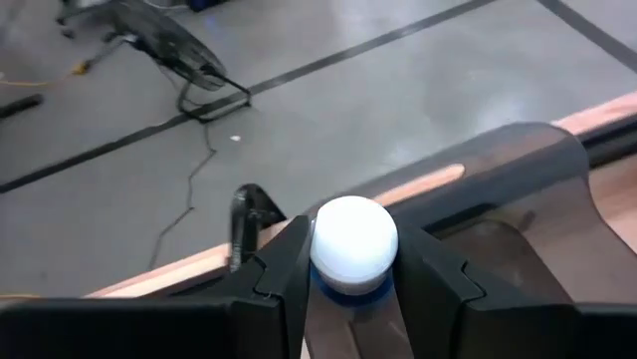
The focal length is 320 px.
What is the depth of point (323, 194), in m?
1.250
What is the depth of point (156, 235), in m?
1.343
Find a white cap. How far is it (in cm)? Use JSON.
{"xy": [354, 240], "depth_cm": 9.1}
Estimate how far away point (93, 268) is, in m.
1.337
